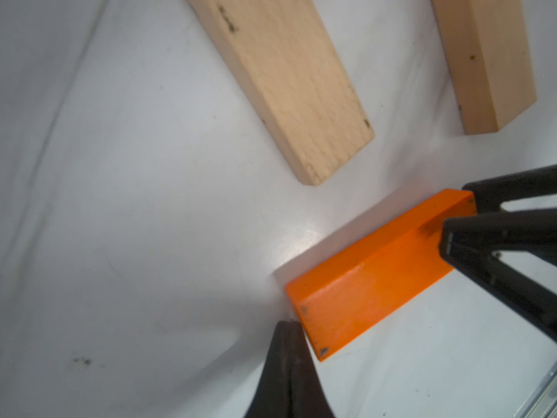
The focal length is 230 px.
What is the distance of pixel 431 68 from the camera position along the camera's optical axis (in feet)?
0.322

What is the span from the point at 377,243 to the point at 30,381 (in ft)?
0.409

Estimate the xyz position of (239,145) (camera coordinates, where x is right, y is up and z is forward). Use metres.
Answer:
(-0.013, 0.020, 0.081)

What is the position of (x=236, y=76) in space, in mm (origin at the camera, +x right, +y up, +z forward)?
(-13, 39, 73)

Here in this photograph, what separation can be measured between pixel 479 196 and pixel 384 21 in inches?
3.27

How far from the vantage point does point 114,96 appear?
7.0 centimetres

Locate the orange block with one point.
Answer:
(367, 275)

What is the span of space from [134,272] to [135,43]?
0.066m

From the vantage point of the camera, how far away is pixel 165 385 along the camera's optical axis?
0.090m

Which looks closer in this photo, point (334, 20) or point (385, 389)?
point (334, 20)

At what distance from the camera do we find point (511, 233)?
2.83 inches

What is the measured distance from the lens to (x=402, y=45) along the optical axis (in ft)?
0.303

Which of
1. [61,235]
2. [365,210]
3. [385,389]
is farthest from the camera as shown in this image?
[385,389]

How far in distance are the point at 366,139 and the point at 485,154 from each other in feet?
0.276

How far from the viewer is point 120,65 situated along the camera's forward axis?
0.226ft

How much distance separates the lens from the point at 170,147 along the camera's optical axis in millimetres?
76

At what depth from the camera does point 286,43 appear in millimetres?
68

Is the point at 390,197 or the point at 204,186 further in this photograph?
the point at 390,197
